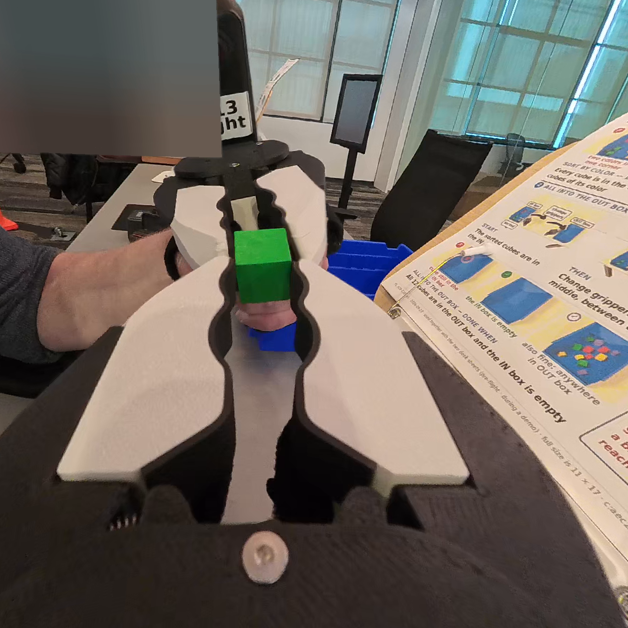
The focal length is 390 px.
Question: How much extra distance from the camera does the tilted wooden board at x=602, y=302 have compared with the cube at x=262, y=267, in inches? Number only.
Answer: 4.4

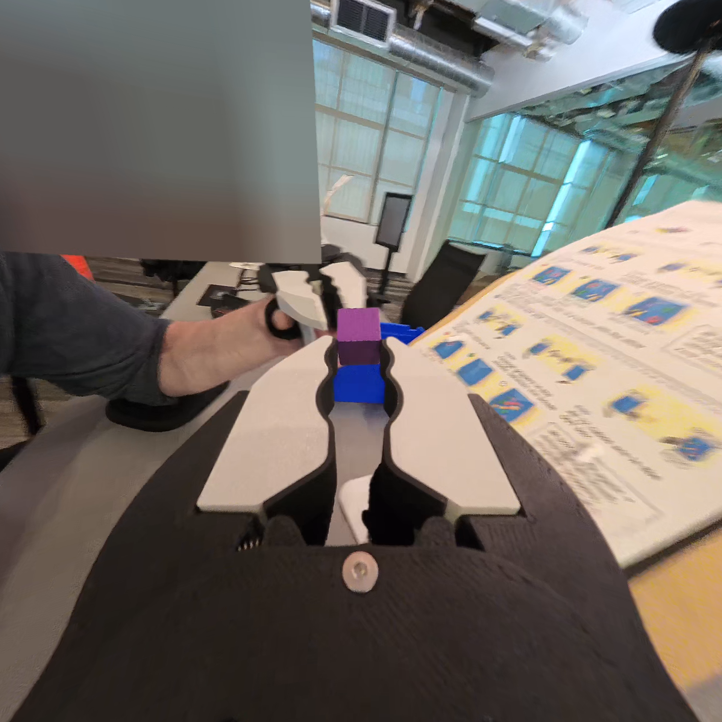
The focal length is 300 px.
Question: How much extra distance from the camera does pixel x=628, y=208 have compared with pixel x=680, y=150, in inches? Number only.
Answer: 30.2

